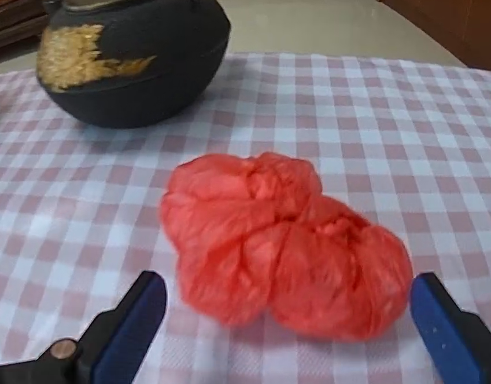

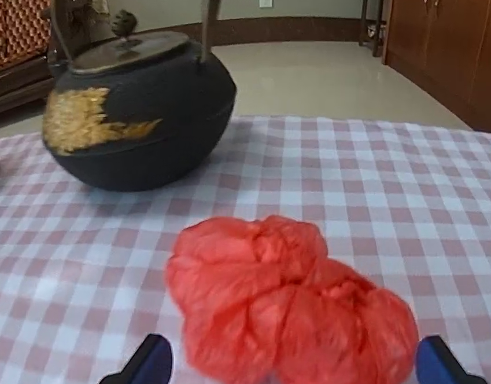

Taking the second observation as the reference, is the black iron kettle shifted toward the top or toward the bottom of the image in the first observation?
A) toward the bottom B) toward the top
B
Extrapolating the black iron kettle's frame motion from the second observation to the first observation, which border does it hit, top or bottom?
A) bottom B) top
B
